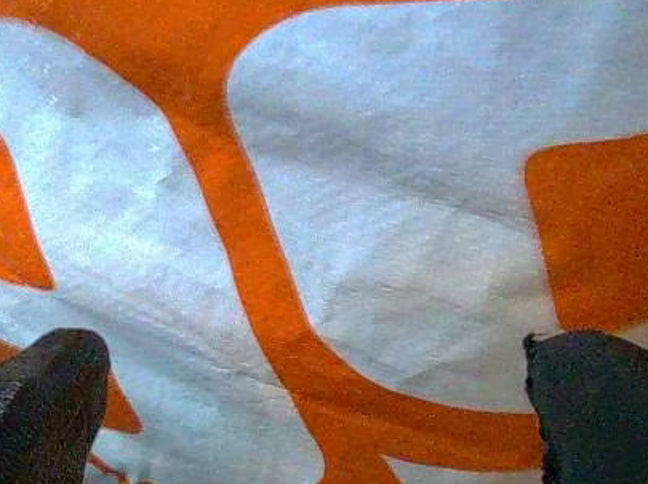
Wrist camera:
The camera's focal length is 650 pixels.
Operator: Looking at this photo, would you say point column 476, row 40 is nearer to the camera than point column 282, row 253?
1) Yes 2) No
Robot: 1)
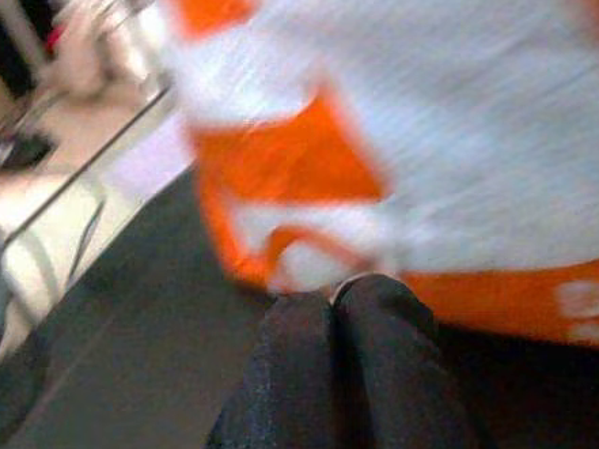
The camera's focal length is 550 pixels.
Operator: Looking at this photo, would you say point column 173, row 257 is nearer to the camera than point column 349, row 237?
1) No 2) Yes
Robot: 1)
